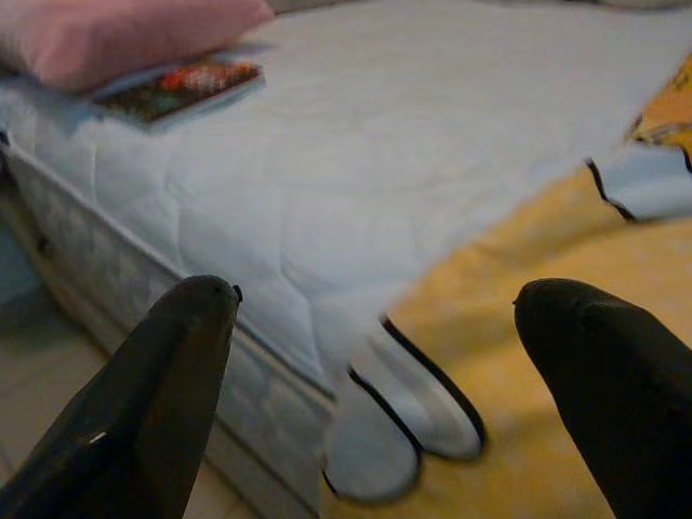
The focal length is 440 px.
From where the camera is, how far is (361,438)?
0.850ft

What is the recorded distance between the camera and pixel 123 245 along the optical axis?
18.16 inches

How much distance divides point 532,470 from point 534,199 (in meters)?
0.21

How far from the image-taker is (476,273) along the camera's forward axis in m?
0.29

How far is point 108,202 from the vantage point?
0.48 meters

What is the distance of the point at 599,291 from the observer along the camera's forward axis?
87 millimetres

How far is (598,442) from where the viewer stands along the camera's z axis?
0.08 m

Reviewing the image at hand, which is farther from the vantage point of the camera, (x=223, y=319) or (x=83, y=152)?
(x=83, y=152)

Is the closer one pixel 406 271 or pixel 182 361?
pixel 182 361

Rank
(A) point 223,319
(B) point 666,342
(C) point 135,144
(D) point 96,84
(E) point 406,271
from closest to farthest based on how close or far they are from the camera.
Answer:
1. (B) point 666,342
2. (A) point 223,319
3. (E) point 406,271
4. (C) point 135,144
5. (D) point 96,84

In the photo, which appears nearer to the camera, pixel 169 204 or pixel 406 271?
pixel 406 271

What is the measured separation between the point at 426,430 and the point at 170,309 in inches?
7.64

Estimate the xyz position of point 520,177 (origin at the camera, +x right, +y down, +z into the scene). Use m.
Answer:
(0.167, -0.074, 0.415)

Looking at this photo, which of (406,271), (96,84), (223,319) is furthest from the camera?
(96,84)

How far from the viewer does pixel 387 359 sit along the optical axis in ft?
0.87

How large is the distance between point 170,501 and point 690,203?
1.260 feet

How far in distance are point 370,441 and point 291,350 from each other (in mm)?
86

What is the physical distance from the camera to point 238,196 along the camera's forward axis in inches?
16.28

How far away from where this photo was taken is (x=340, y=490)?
0.885ft

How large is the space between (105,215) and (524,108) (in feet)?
1.70

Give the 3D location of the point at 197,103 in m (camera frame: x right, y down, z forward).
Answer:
(-0.190, -0.197, 0.565)

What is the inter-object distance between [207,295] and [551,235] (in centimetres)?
28.0

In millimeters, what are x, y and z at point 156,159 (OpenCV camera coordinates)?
(-207, -106, 482)
